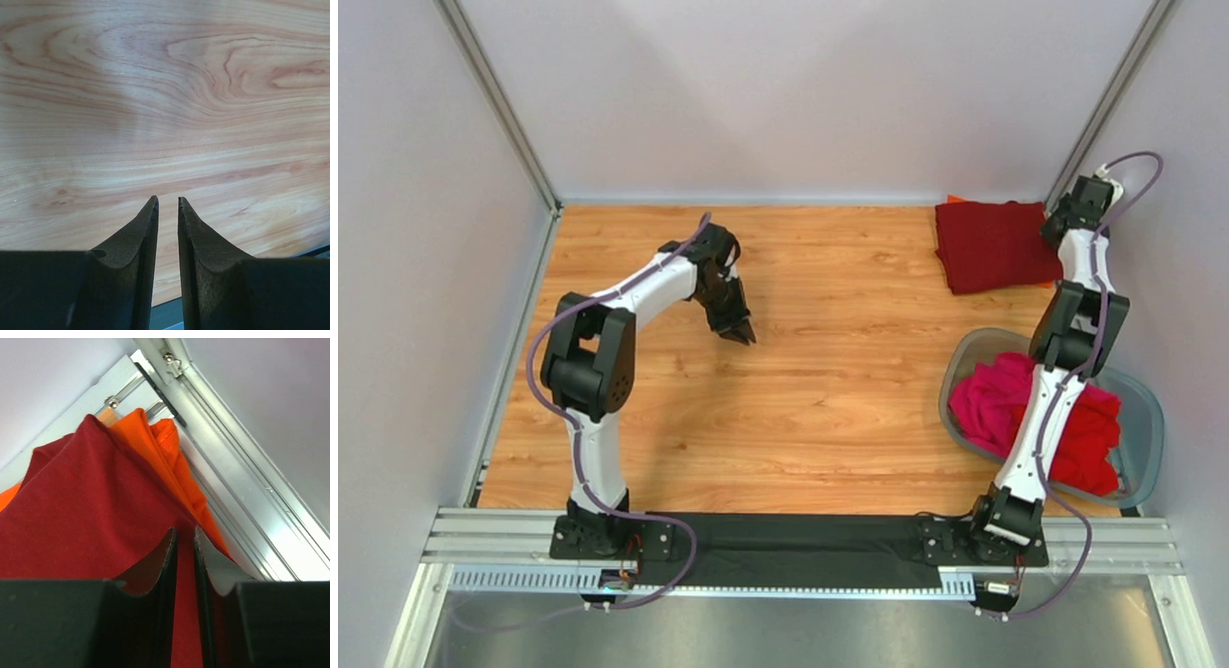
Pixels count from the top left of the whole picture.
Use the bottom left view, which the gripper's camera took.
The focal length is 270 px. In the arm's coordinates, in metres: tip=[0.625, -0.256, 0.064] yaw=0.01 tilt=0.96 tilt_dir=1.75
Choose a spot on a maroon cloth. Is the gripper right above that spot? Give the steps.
Maroon cloth: pixel (87, 510)
Spot straight below the gripper: (190, 537)
Offset right in the image: about -0.066 m
Offset up in the image: about 0.017 m
Image right, in the arm's axes = (cos(yaw), sin(yaw)) = (cos(0.01), sin(0.01)) = (1.000, 0.010)
Image up, in the arm's axes = (-sin(yaw), cos(yaw)) = (-0.010, 1.000)
Move = offset right * image right + offset up * image up = -0.066 * (1.000, 0.010) + 0.017 * (-0.010, 1.000) = (-0.066, 0.016) m
New position = tip + move = (0.625, -0.256) + (-0.066, 0.016) = (0.559, -0.240) m
Distance to move = sqrt((-0.066)^2 + 0.016^2) = 0.068 m
Lined up (within 0.02 m)? 0.068 >= 0.02, so no
